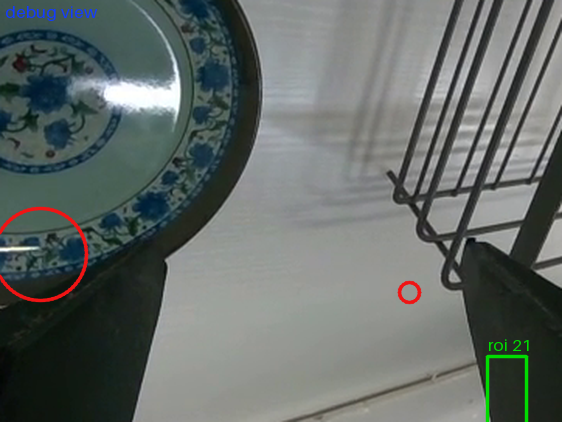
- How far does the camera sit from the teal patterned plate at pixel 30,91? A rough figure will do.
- Depth: 0.21 metres.
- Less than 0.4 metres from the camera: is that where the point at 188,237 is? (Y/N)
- Y
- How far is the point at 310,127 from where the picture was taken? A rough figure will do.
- Around 0.28 metres.
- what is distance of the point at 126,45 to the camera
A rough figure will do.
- Estimated at 0.21 metres.
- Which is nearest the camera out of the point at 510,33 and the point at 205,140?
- It looks like the point at 205,140 is nearer.
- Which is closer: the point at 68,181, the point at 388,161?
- The point at 68,181.
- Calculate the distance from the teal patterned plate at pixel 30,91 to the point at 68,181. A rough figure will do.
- Best guess: 0.04 metres.
